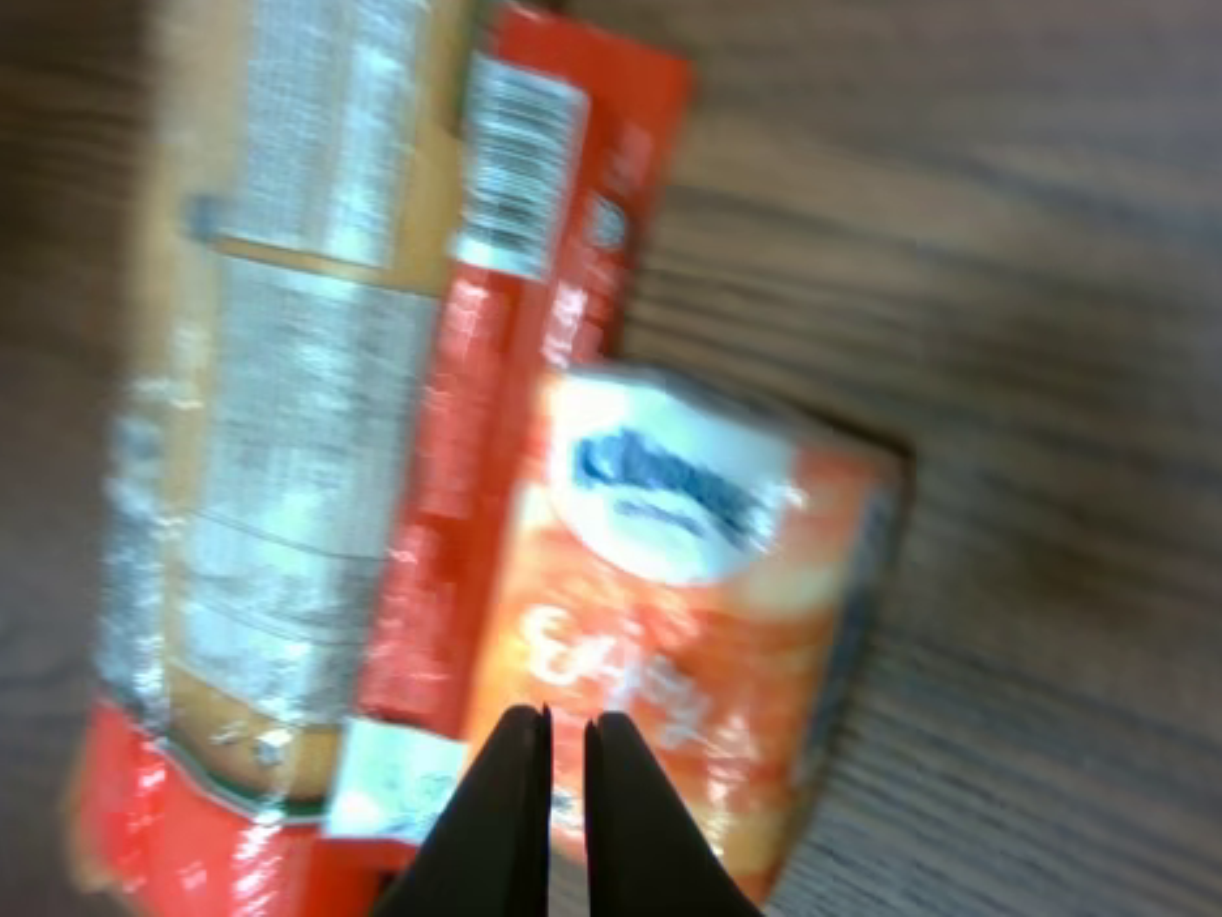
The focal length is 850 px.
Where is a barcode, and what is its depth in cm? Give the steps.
Position in the image: (526, 105)
Endpoints: (493, 268), (535, 74)
Span in pixels = sqrt((535 - 493)^2 + (268 - 74)^2) = 198 px
Actual span: about 3.2 cm
Depth = focal length * actual span / span in pixels = 850 * 3.2 / 198 = 13.7 cm
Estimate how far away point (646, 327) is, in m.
0.149
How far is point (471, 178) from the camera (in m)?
0.138
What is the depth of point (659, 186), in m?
0.146
